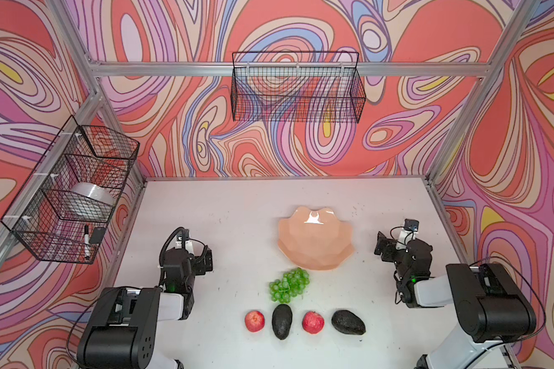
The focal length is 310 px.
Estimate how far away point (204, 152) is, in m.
1.180
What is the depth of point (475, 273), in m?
0.570
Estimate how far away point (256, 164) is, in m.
1.231
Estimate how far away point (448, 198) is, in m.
1.195
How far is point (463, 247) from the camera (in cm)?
109.0
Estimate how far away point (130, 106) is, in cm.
102.1
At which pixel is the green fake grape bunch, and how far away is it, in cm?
(293, 282), 89.1 cm
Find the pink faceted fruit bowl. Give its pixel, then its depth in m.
(317, 239), 1.040 m
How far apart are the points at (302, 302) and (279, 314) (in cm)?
9.9
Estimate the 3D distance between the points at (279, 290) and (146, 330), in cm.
47.7
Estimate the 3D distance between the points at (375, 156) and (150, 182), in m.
0.915
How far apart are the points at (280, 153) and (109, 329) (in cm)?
88.2
